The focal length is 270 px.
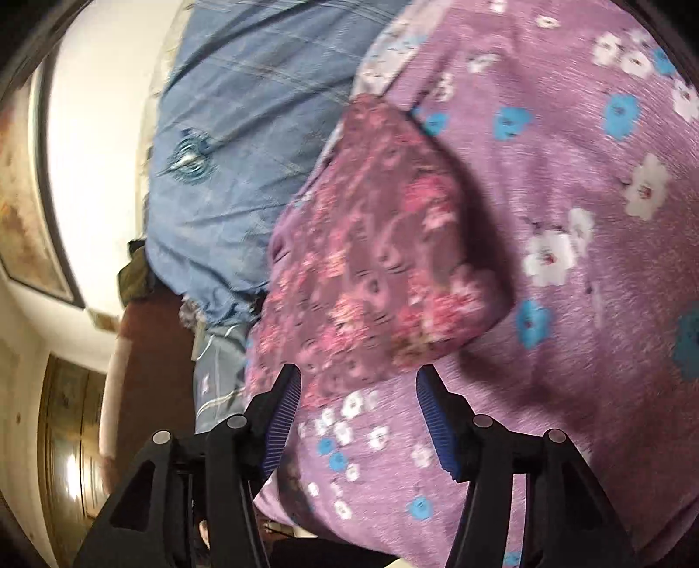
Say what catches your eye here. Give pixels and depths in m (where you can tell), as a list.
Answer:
- wooden door (70,437)
- lilac sheet (589,306)
- blue checked cover (245,153): 0.417 m

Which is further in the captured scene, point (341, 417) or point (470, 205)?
point (341, 417)

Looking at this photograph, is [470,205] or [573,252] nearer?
[573,252]

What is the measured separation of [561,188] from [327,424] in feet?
0.80

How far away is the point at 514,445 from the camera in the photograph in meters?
0.06

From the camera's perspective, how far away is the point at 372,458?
0.543 feet

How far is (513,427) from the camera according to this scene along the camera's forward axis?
0.09 meters

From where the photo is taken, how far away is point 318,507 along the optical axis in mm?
217

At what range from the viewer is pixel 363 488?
164 mm

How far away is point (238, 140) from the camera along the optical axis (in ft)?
1.30

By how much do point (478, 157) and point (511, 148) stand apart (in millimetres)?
23

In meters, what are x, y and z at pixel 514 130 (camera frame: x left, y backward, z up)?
(-0.086, -0.104, 0.090)

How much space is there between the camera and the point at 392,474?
5.71 inches

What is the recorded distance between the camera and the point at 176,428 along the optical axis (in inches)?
27.66

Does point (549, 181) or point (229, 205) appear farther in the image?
point (229, 205)

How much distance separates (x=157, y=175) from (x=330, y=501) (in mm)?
723

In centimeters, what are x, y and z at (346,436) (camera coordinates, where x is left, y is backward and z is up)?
(0.6, -19.9, -11.1)
